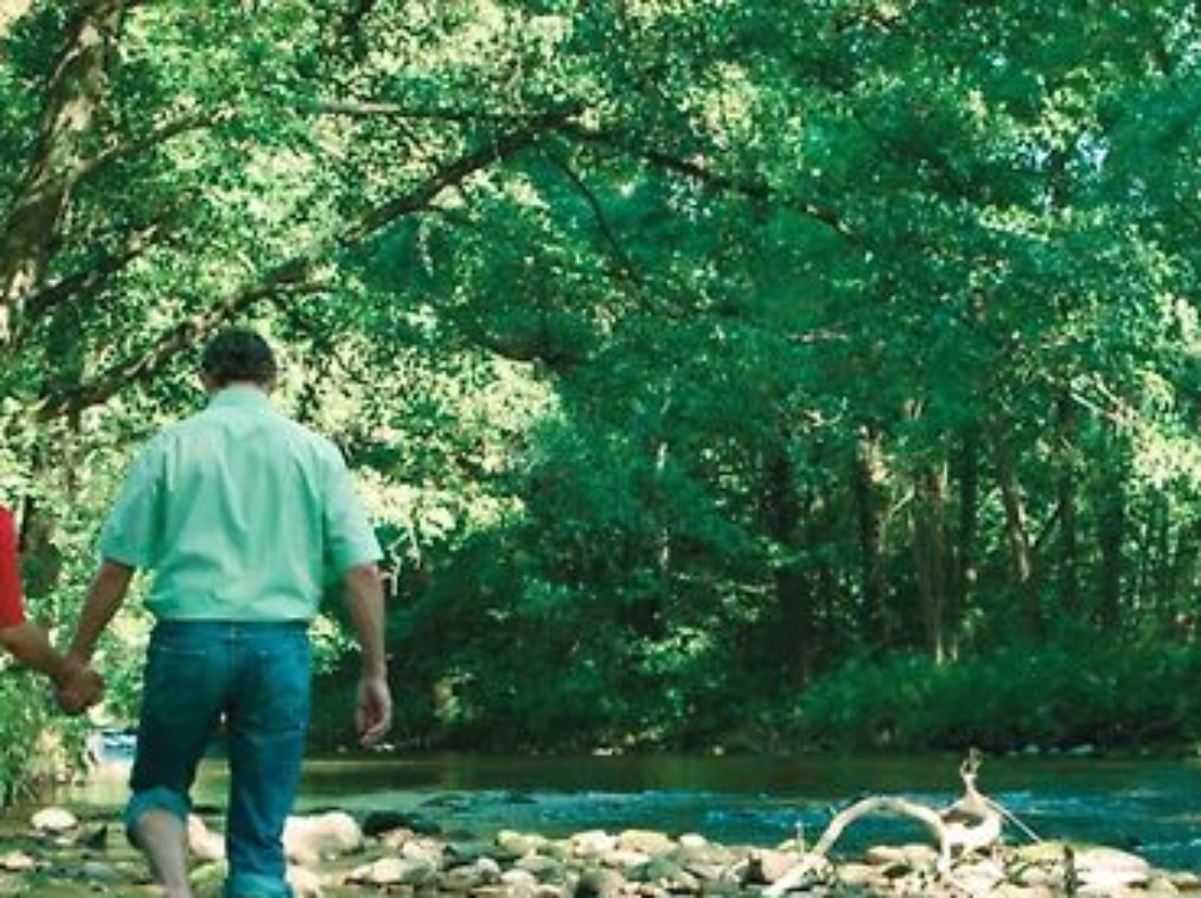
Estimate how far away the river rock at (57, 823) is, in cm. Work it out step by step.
Edge pixels: (29, 820), (79, 820)
True size ≈ 35.2 cm
Size in pixels = 79 − 29 = 50 px
Focal length ≈ 3010 px
Distance from the camera = focal length × true size ÷ size in pixels = 3010 × 35.2 ÷ 50 = 2119.0 cm
